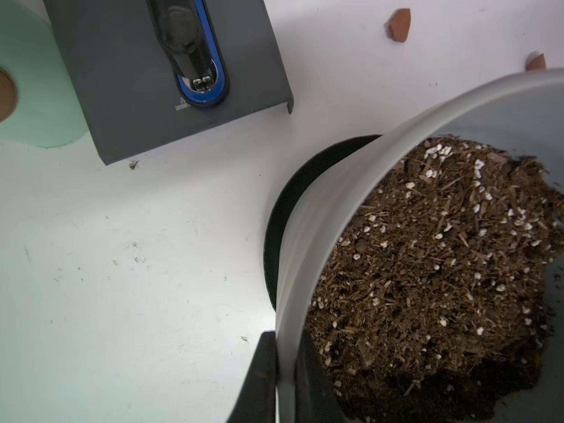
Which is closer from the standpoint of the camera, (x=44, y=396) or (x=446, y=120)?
(x=446, y=120)

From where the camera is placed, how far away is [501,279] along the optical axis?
0.519 ft

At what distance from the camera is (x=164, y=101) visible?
19.8 centimetres

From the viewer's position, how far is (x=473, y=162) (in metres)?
0.143

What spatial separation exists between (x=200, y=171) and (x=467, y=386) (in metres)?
0.276

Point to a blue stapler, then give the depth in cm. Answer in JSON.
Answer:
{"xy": [206, 59], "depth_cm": 16.1}

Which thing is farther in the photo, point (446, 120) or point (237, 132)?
point (237, 132)

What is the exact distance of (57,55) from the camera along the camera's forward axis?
7.59 inches

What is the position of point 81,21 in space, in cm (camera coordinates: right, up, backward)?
(-16.1, 14.3, -19.3)

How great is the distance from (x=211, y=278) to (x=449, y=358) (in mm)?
213

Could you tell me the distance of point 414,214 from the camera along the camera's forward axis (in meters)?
0.154

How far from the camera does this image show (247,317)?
0.253 meters

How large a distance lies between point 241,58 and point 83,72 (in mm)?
128

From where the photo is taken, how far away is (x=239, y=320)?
25.3 cm

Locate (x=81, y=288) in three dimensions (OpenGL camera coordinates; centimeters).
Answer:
(-20.6, -7.4, -24.9)

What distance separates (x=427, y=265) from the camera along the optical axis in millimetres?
160

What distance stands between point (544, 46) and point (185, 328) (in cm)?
47.0

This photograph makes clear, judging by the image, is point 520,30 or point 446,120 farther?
point 520,30
